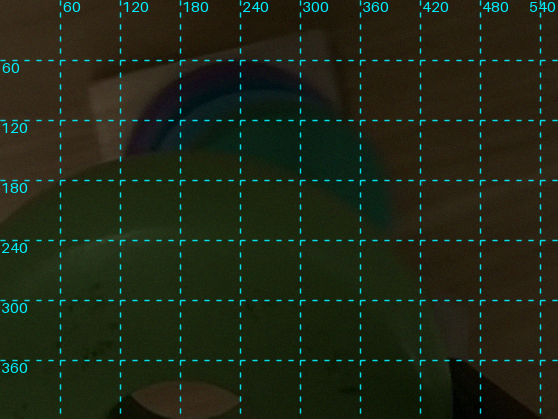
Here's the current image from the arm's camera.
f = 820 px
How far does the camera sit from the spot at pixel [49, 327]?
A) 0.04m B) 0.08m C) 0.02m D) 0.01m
B
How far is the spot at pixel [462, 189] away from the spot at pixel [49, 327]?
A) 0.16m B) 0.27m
B
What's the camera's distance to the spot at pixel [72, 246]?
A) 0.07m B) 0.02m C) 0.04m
A
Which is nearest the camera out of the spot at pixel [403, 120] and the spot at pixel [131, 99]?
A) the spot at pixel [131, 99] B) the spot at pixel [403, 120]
A
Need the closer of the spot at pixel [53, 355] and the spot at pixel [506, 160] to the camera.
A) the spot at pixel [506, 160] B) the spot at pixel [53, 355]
B
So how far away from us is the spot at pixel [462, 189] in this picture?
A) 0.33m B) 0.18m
A
